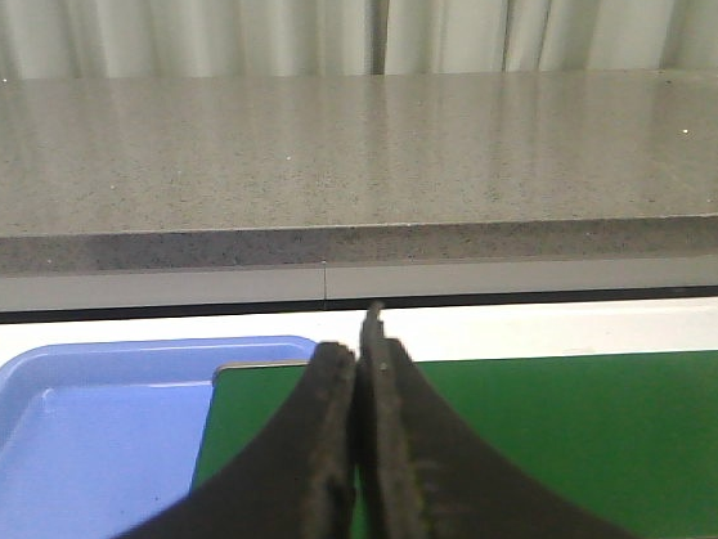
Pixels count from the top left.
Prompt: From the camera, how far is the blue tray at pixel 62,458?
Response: 46.9 cm.

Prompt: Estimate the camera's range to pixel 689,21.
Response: 119.3 cm.

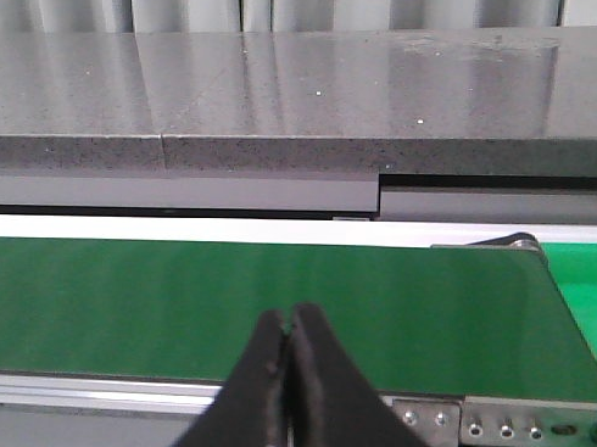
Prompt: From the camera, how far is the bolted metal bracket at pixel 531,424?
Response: 30.3 cm.

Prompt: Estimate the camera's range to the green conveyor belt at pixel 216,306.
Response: 38.0 cm.

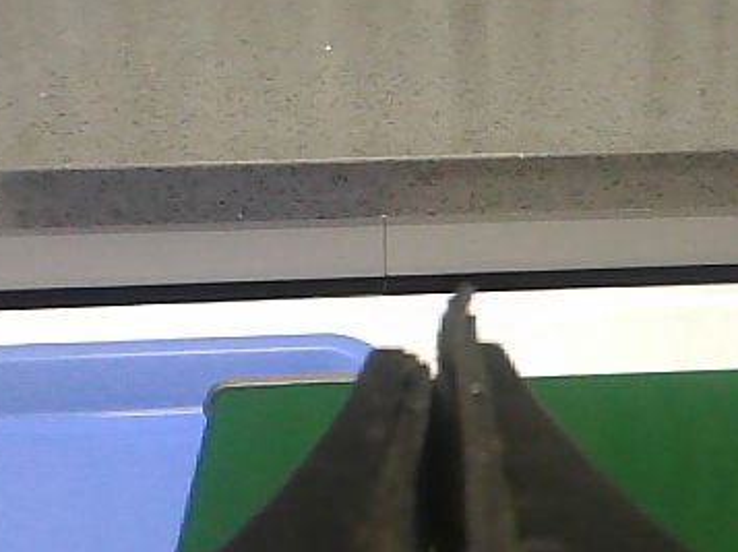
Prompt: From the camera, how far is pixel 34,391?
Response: 54.7 cm.

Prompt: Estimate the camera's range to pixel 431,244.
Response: 62.0 cm.

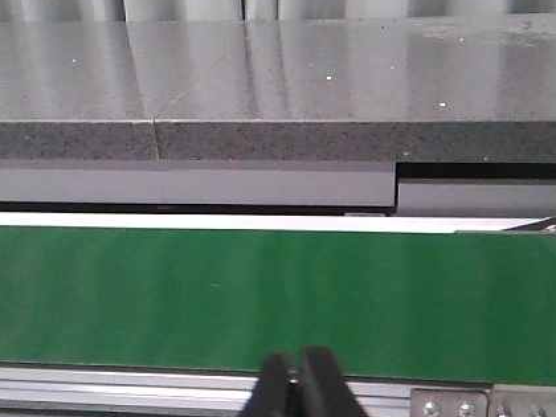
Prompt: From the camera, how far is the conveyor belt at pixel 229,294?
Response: 36.5 cm.

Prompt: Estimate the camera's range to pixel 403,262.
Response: 38.8 cm.

